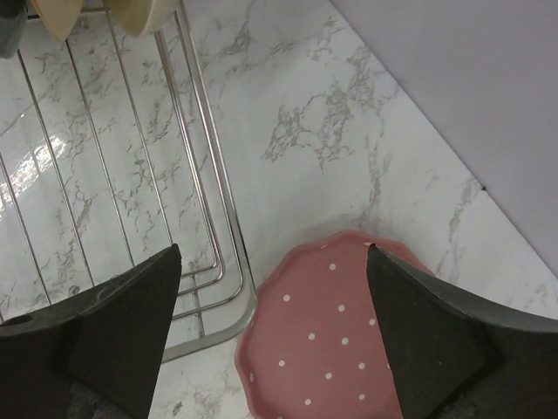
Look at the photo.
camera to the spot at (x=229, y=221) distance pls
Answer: 28.4 cm
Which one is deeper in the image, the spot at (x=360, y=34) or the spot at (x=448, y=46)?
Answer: The spot at (x=360, y=34)
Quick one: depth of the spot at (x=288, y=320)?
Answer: 29.4 cm
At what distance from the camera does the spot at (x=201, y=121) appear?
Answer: 27.4 cm
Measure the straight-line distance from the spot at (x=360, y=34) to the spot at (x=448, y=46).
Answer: 8.2 cm
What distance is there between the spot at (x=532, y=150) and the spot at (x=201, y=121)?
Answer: 26.5 cm
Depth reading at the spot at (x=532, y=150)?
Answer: 26.9 cm
